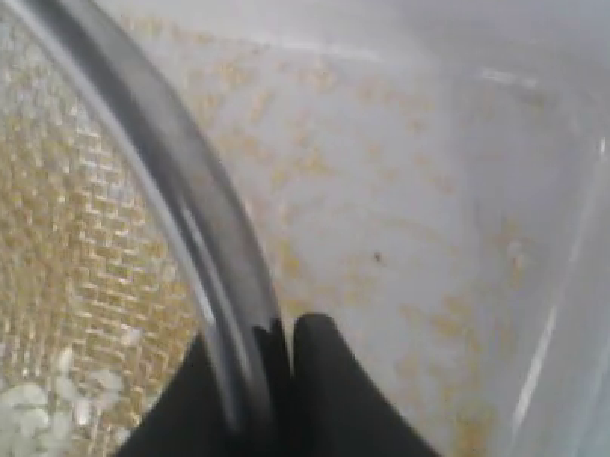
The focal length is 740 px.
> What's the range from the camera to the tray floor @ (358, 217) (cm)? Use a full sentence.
The camera is separated from the tray floor @ (358, 217) by 18.0 cm.
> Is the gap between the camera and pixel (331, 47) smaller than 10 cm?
no
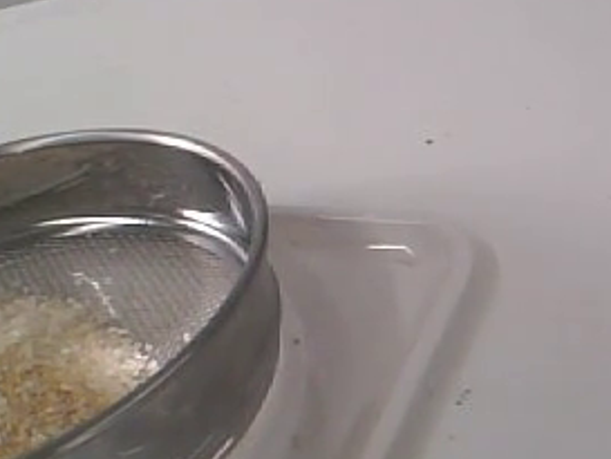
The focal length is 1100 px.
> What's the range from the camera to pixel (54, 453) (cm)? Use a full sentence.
The camera is separated from pixel (54, 453) by 30.3 cm.
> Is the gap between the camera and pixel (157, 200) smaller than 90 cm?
yes
